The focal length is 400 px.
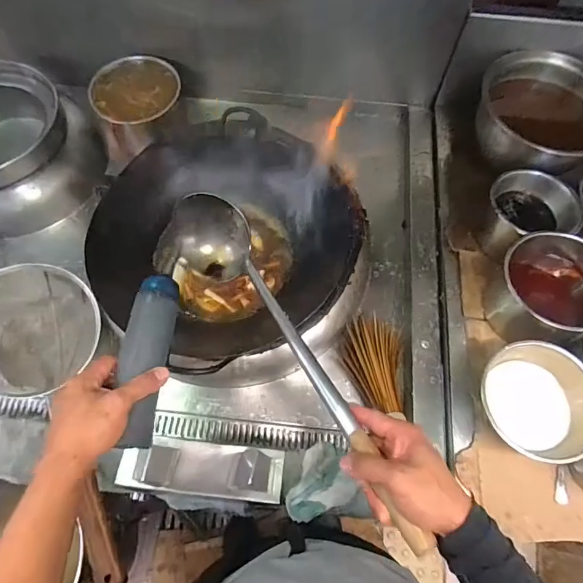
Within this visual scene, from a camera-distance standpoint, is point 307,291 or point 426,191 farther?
point 426,191

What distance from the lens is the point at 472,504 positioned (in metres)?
0.362

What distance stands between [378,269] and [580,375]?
0.395 metres

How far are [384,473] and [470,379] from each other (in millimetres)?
371

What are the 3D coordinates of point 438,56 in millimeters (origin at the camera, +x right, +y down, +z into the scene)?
(327, -519, 901)

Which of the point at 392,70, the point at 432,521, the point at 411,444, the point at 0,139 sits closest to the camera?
the point at 432,521

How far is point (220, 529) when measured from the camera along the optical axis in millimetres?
1279

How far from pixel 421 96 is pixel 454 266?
0.466 m

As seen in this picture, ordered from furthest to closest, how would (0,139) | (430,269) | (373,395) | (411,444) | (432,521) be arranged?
(0,139) > (430,269) > (373,395) > (411,444) > (432,521)

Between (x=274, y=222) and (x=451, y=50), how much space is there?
1.764 ft

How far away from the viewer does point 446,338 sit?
713 millimetres

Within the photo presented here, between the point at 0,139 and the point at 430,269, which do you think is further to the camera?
the point at 0,139

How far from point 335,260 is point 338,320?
11.0 centimetres

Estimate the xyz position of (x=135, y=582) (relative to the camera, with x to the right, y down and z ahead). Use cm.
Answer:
(-46.5, 86.9, 117.3)

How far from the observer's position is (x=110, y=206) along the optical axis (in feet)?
2.234

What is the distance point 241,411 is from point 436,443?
346mm

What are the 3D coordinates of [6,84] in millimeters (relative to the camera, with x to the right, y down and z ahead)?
(-580, -420, 841)

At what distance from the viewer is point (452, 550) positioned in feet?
1.179

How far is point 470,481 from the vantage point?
1.967 feet

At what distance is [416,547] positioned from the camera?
36.2 cm

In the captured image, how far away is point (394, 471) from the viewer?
0.365 m

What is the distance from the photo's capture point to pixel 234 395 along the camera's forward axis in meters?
0.755
